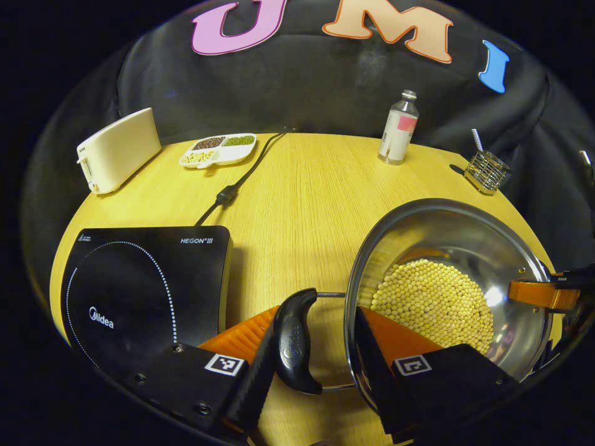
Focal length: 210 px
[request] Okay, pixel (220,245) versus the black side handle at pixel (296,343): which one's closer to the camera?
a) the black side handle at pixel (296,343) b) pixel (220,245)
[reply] a) the black side handle at pixel (296,343)
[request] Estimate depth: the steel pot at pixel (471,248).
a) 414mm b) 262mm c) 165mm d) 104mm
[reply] c) 165mm
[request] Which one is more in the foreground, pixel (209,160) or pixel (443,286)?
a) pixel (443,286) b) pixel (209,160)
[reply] a) pixel (443,286)
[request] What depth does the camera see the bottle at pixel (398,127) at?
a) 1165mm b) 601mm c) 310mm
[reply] c) 310mm
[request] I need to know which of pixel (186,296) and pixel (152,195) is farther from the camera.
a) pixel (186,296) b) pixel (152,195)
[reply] b) pixel (152,195)
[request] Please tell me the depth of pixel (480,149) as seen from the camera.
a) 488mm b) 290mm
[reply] b) 290mm
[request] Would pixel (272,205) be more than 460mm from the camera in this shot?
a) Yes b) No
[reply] b) No
